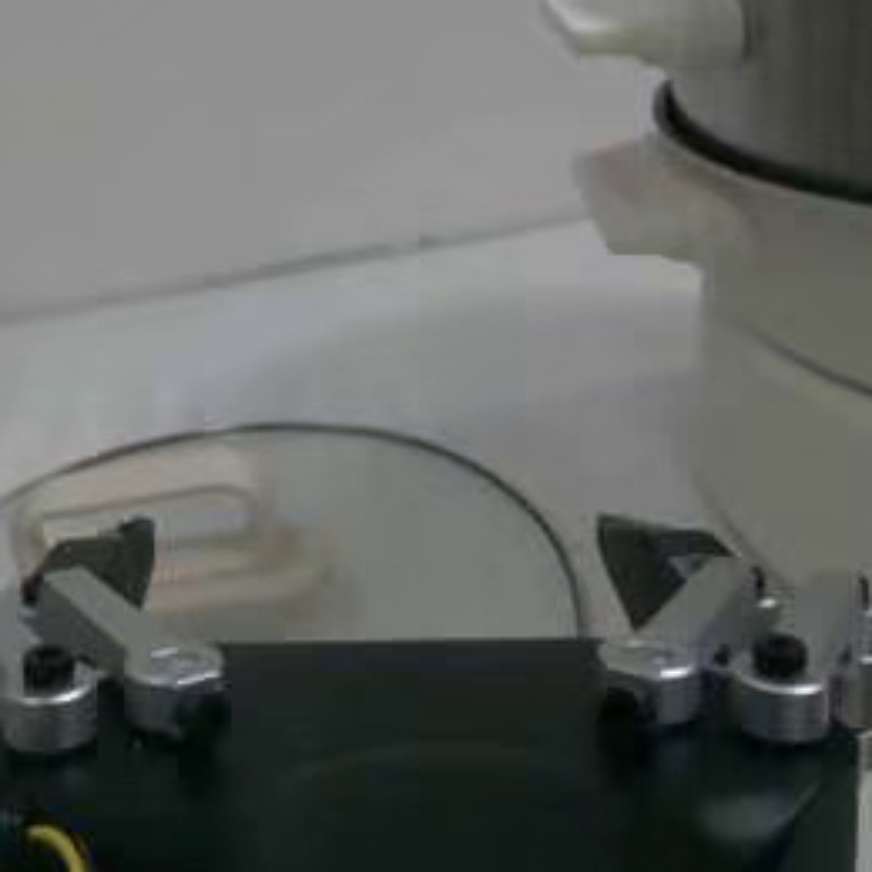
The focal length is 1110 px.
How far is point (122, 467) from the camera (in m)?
0.368
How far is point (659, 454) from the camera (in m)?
0.447
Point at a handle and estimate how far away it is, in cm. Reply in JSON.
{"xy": [652, 11], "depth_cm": 30.2}
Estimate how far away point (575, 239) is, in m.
0.678
